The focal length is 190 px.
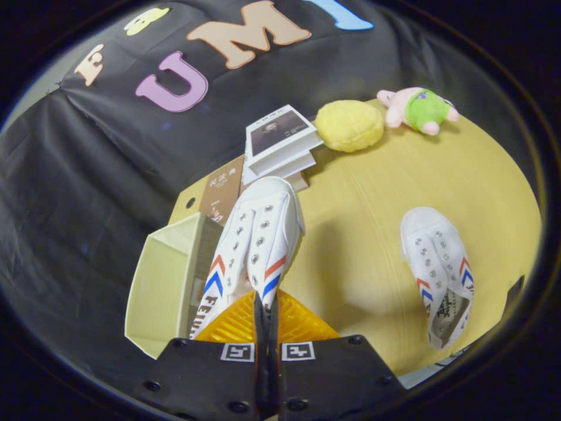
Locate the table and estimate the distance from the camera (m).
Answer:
(356, 245), 0.294 m

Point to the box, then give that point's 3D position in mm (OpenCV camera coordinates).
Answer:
[163,280], at (-236, 162, 314)

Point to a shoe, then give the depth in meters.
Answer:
[254,245], 0.145 meters

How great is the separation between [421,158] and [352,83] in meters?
0.48

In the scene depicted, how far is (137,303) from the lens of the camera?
0.790 ft

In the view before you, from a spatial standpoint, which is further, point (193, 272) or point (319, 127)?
point (319, 127)

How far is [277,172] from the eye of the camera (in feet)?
1.35

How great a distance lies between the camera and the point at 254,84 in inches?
22.69

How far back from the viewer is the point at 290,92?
607 mm

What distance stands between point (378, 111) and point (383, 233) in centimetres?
32.4

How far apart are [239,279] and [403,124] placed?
55.5cm

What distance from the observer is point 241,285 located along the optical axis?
13.3 cm

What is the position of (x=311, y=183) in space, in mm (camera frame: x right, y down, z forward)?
(71, -72, 437)

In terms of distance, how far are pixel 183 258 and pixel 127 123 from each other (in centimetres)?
84.0

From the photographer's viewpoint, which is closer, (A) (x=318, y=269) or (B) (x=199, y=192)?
(A) (x=318, y=269)

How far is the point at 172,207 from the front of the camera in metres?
0.93

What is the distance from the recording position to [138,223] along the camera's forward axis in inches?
28.95

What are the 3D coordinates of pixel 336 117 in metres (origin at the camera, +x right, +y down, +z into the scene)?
(0.130, -0.241, 0.372)

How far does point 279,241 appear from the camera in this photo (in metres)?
0.14
